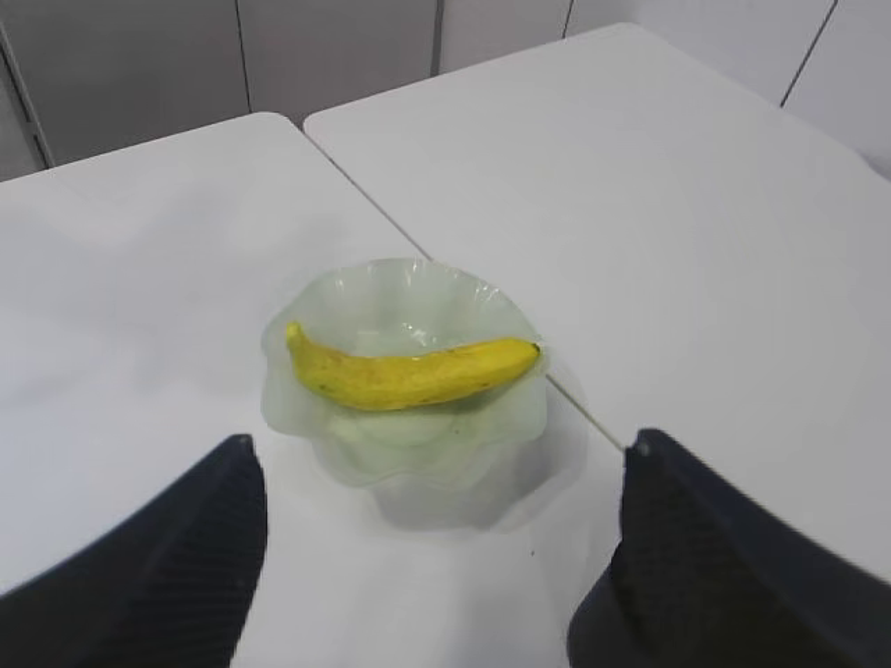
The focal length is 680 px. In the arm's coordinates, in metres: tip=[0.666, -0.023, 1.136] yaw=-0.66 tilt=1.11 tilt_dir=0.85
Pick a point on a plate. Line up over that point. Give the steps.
Plate: at (419, 451)
Going straight down, the gripper lands: below the image
Gap right in the image ≈ 0.032 m
Gap up in the image ≈ 0.169 m
Image right, in the arm's axes = (cos(yaw), sin(yaw)) = (cos(-0.66), sin(-0.66)) = (0.790, -0.613)
Image up, in the arm's axes = (-sin(yaw), cos(yaw)) = (0.613, 0.790)
Move = gap right * image right + gap up * image up = 0.032 * (0.790, -0.613) + 0.169 * (0.613, 0.790) = (0.129, 0.114) m
New position = tip + move = (0.666, -0.023) + (0.129, 0.114) = (0.795, 0.091) m
Length of the move = sqrt(0.129^2 + 0.114^2) = 0.172 m
Lined up before the move (within 0.02 m)? 0.172 >= 0.02, so no
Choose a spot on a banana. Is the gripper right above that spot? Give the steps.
Banana: at (411, 368)
Going straight down, the gripper lands: below the image
Gap right in the image ≈ 0.022 m
Gap up in the image ≈ 0.217 m
Image right, in the arm's axes = (cos(yaw), sin(yaw)) = (cos(-0.66), sin(-0.66)) = (0.790, -0.613)
Image up, in the arm's axes = (-sin(yaw), cos(yaw)) = (0.613, 0.790)
Move = gap right * image right + gap up * image up = 0.022 * (0.790, -0.613) + 0.217 * (0.613, 0.790) = (0.150, 0.158) m
New position = tip + move = (0.666, -0.023) + (0.150, 0.158) = (0.816, 0.135) m
Length of the move = sqrt(0.150^2 + 0.158^2) = 0.218 m
Lined up (within 0.02 m)? 0.218 >= 0.02, so no
